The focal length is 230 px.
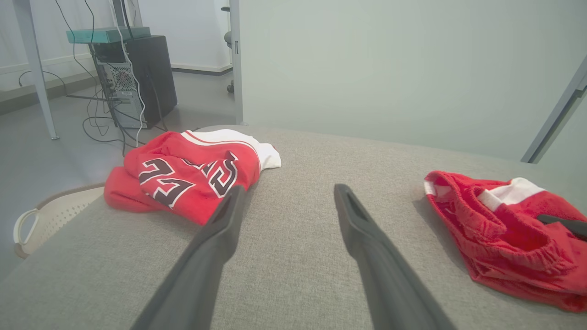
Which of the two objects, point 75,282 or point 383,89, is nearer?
point 75,282

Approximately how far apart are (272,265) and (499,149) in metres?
0.854

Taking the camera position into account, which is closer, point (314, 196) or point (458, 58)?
point (314, 196)

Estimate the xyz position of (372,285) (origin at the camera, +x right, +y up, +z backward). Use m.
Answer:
(0.023, -0.036, -0.065)

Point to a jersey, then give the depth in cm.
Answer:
[187,176], 24.0 cm

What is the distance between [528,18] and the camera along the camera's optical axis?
50.6cm

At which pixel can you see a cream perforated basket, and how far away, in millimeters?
[45,215], 574 millimeters

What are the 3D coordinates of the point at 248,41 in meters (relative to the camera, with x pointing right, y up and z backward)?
(-0.122, 0.343, -0.647)

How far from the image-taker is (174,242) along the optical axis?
0.721 ft

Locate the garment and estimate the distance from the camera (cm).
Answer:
[505,234], 19.8 cm

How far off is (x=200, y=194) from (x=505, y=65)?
0.800 meters

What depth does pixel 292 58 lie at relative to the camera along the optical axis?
64.4 centimetres

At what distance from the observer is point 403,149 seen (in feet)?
1.388

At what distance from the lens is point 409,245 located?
0.224m

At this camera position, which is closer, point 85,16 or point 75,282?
point 75,282

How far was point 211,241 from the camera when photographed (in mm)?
71

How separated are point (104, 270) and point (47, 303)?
4.5cm

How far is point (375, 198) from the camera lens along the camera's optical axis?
0.281 metres

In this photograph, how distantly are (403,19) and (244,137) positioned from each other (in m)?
0.529

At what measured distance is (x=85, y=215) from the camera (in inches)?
10.05
